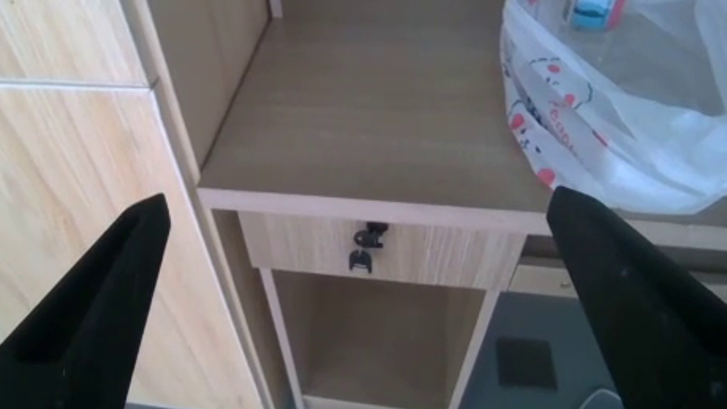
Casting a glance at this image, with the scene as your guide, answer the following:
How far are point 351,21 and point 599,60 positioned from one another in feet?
0.89

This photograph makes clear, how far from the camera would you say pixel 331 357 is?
891mm

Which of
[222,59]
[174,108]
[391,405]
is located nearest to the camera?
[174,108]

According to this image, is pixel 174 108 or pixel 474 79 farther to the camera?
pixel 474 79

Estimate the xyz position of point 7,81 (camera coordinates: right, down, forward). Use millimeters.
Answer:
(-273, -95, 381)

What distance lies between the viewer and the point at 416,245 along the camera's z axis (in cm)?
48.8

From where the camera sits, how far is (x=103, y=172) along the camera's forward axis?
441mm

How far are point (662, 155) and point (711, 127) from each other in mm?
31

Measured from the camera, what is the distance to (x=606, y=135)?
0.39 meters

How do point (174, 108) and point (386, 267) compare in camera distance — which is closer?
point (174, 108)

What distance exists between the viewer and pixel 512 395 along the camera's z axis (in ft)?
3.13

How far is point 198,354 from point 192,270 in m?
0.21

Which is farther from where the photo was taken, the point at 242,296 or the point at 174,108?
the point at 242,296

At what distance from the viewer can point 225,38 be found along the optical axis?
49.4 cm

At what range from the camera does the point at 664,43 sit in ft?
1.76

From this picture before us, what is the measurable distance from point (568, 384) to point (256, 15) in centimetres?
81.4

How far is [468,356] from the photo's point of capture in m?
0.67

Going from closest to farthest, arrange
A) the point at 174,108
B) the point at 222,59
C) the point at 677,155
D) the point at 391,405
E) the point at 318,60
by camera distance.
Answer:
the point at 677,155 < the point at 174,108 < the point at 222,59 < the point at 318,60 < the point at 391,405

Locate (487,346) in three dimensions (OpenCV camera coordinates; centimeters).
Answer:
(23.6, 27.0, 100.7)

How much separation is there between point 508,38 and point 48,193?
1.466ft

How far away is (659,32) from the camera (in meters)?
0.55

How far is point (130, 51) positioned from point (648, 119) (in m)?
0.34

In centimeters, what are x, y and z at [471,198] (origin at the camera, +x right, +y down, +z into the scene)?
(8.9, -0.5, 44.0)
